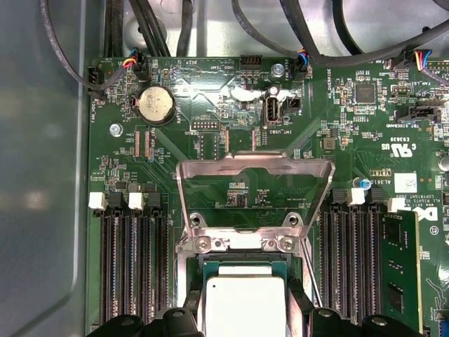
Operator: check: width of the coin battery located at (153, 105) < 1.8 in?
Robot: yes
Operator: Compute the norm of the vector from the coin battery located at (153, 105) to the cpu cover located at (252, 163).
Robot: 2.6 in
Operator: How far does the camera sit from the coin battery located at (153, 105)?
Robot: 6.2 in
